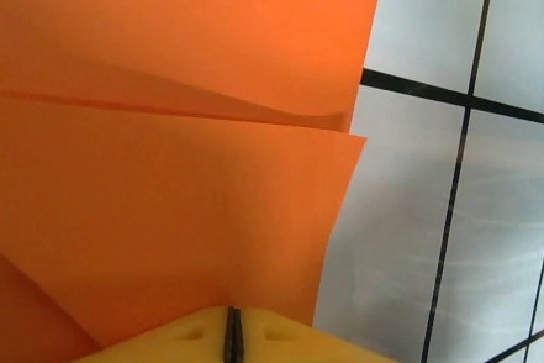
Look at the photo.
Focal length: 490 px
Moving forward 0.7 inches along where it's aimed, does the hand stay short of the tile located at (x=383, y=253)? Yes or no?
Yes.
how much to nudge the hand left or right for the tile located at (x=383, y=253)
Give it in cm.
right 4.0
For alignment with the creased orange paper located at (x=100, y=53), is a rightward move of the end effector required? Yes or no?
No.
